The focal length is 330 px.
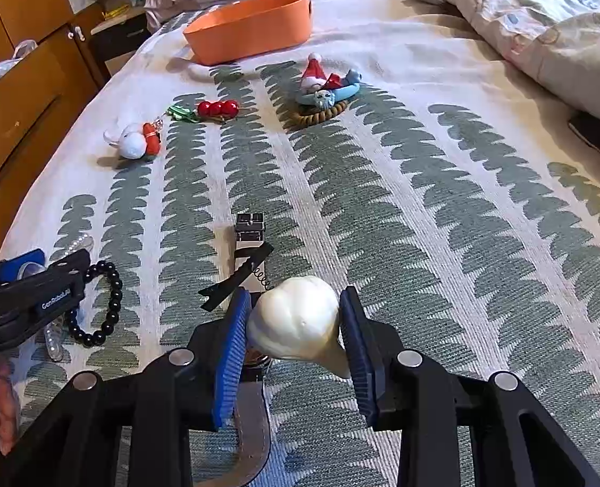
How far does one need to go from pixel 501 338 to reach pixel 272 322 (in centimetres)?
13.2

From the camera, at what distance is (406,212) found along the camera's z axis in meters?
0.199

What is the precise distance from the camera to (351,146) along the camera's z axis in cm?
24.5

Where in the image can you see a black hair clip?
(236, 279)

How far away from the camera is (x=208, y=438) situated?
15.2 cm

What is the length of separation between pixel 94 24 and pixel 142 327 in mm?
1842

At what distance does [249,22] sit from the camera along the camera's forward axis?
14.69 inches

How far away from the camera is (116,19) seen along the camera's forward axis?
1110 millimetres

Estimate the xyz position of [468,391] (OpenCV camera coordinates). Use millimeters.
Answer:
(42, 38, 68)

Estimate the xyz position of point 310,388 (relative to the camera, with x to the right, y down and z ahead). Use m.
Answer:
(0.006, 0.076, 0.160)

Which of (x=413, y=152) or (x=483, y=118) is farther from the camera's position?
(x=483, y=118)

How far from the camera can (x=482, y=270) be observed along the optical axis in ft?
0.565

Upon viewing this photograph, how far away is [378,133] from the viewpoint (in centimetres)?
24.8

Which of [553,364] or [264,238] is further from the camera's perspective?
[264,238]

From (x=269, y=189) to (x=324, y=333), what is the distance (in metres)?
0.163

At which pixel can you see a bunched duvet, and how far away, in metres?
[539, 6], 0.279 metres

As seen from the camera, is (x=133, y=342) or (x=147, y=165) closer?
(x=133, y=342)

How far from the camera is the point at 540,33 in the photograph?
0.883 feet

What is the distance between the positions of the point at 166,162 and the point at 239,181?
10.2 cm
